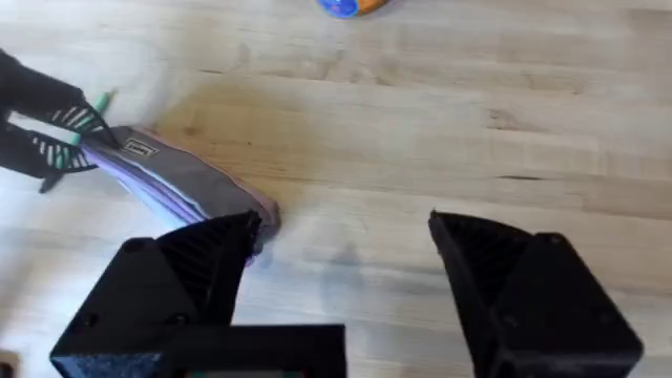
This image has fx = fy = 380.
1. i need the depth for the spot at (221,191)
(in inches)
Depth: 15.5 inches.
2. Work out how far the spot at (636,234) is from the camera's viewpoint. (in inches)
Its depth is about 16.4 inches.
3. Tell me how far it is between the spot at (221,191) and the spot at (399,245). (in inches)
It's about 8.0 inches.
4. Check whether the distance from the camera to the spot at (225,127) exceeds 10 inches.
yes
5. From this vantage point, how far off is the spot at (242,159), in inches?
Close to 18.5 inches.
